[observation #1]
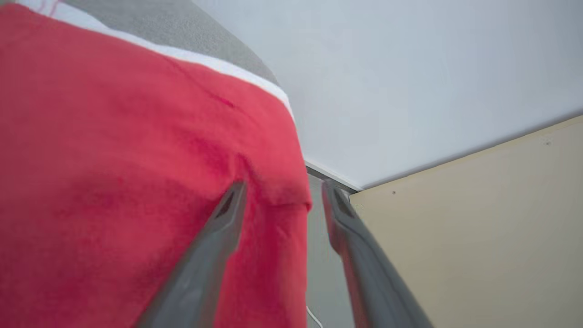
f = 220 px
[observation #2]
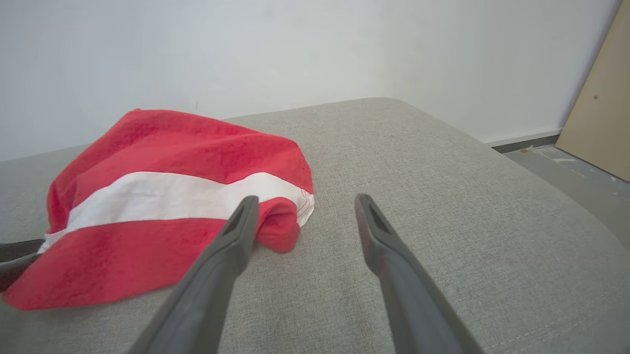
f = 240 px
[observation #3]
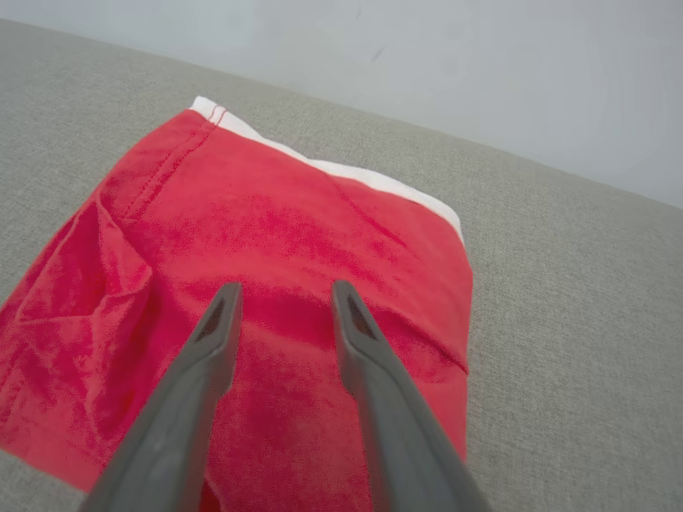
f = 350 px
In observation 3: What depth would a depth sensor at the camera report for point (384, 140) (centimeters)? 28.2
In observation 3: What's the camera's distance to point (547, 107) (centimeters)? 43.1
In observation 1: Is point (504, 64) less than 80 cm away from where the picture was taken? Yes
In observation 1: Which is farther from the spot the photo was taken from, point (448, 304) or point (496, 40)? point (448, 304)
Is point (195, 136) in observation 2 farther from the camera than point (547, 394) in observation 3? Yes
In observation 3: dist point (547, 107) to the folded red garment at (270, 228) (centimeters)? 41.9
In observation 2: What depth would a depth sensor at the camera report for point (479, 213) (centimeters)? 22.2
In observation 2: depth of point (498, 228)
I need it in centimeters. 20.9
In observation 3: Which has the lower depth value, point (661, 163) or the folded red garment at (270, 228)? folded red garment at (270, 228)
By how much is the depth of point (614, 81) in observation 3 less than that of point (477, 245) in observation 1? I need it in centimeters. 24.0
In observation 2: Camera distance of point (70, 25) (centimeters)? 46.4
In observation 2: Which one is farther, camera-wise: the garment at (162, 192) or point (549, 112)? point (549, 112)
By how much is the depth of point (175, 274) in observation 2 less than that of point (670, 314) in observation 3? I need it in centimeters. 3.2
